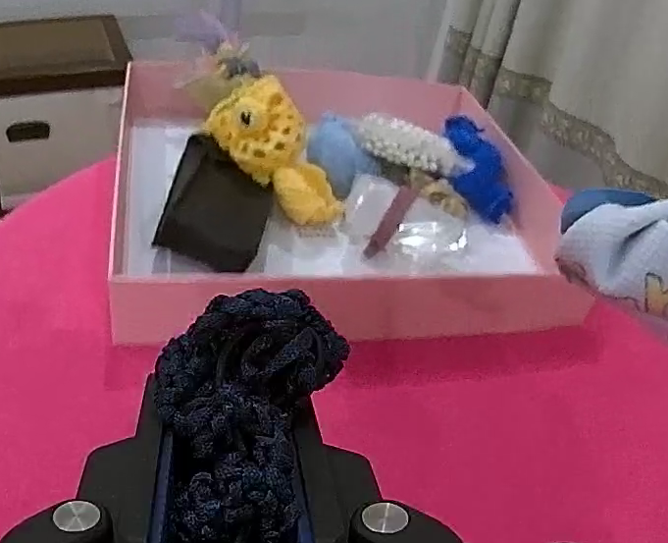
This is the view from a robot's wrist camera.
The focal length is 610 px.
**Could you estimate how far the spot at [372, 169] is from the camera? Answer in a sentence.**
From the lens, the spot at [372, 169] is about 0.428 m away.

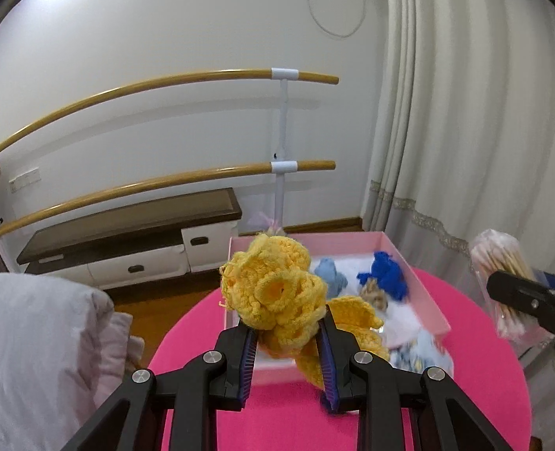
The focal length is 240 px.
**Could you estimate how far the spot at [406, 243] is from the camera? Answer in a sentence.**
From the lens, the spot at [406, 243] is about 1.375 m away.

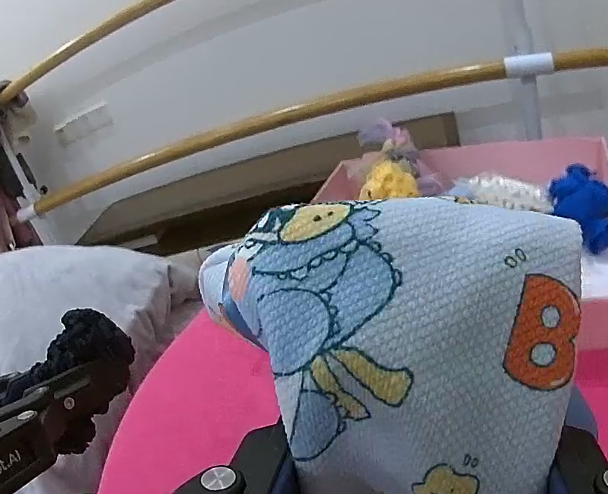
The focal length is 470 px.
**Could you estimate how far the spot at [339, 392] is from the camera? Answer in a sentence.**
From the lens, the spot at [339, 392] is about 0.080 m away.

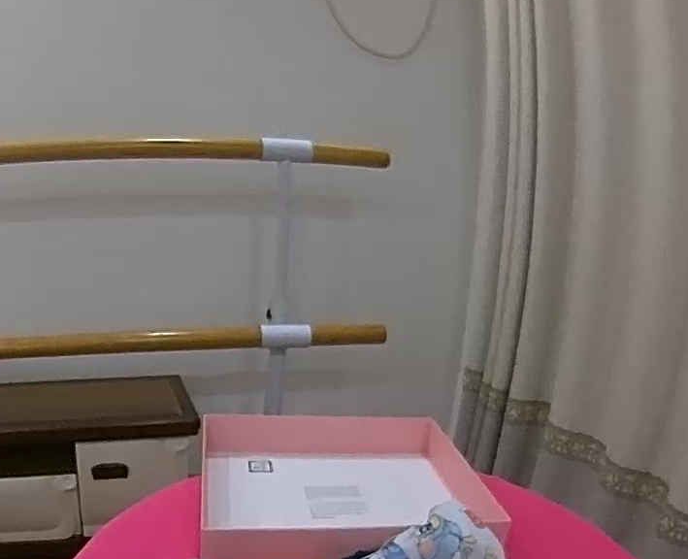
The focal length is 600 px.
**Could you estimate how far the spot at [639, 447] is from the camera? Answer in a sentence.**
From the lens, the spot at [639, 447] is about 1.412 m away.

